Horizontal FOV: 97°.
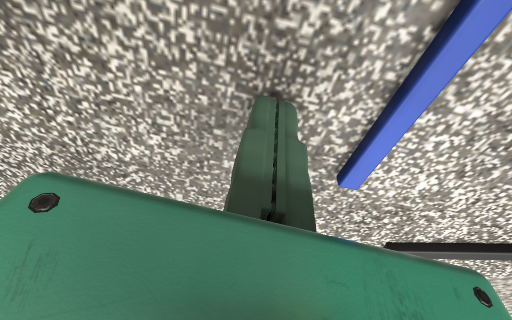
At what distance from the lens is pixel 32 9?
3.94 inches

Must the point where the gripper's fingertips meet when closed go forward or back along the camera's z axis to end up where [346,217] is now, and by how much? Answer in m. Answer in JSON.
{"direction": "forward", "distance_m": 0.048}

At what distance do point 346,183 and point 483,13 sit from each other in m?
0.10

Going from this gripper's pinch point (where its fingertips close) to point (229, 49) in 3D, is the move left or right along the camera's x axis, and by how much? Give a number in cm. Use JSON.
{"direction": "left", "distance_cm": 2.2}

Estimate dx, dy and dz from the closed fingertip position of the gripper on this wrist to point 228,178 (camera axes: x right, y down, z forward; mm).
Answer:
(-30, 51, 26)

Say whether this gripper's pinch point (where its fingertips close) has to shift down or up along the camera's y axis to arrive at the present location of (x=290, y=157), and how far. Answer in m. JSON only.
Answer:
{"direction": "down", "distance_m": 0.036}

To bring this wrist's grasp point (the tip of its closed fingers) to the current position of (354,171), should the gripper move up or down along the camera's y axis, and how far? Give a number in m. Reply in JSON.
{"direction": "down", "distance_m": 0.044}

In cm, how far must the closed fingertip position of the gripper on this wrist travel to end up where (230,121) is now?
3.0

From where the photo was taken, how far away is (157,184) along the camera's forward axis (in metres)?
0.18

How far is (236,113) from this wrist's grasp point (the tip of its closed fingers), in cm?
2.7

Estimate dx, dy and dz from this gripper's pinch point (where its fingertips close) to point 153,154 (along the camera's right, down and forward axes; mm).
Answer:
(-80, 33, 15)

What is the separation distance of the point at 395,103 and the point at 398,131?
1.5cm

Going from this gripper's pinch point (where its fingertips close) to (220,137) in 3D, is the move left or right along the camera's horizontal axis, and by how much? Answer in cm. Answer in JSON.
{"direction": "left", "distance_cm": 3.2}

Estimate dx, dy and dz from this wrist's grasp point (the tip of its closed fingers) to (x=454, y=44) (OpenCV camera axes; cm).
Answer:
(6.7, -0.7, -5.3)

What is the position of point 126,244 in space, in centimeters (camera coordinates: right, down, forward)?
(-2.3, 1.5, 4.0)

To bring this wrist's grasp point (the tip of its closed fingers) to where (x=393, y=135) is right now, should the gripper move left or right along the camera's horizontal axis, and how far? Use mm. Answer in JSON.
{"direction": "right", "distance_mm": 61}

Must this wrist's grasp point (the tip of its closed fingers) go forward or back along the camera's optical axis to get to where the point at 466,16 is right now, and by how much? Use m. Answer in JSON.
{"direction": "back", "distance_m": 0.059}

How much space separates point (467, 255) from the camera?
196 mm

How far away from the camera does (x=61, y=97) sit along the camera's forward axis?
0.13 m
